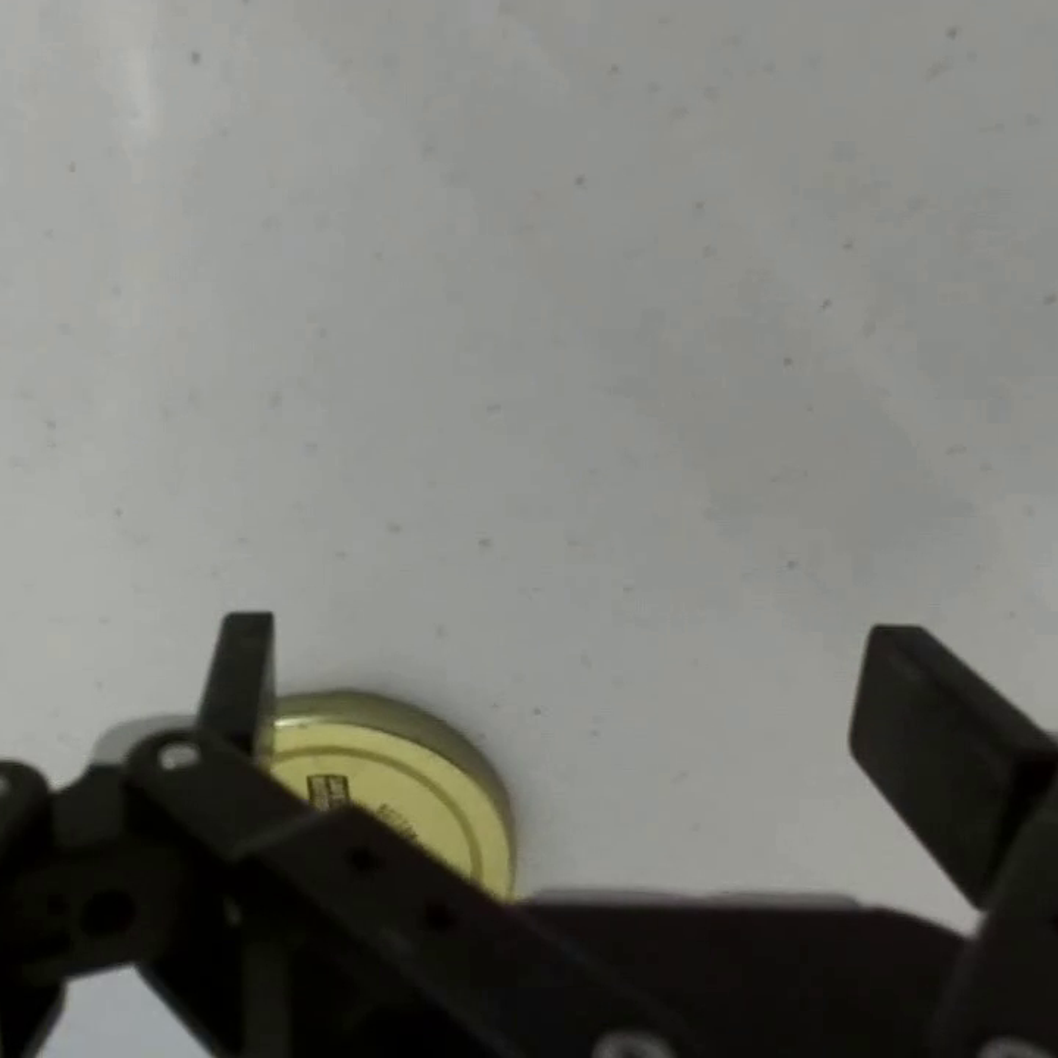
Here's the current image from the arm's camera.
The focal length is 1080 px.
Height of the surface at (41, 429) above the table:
0 millimetres
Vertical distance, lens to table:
167 millimetres
